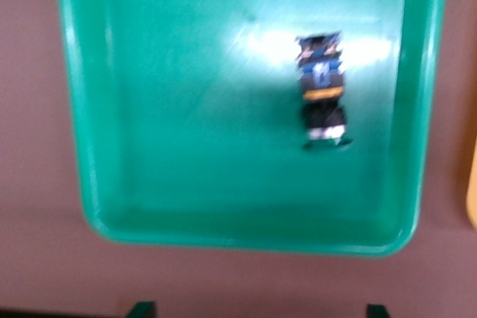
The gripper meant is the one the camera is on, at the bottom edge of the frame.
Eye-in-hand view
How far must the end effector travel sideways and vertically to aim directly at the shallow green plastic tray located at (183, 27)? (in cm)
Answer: left by 6.5 and up by 15.4
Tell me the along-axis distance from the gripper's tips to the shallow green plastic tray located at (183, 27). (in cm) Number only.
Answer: 12.9
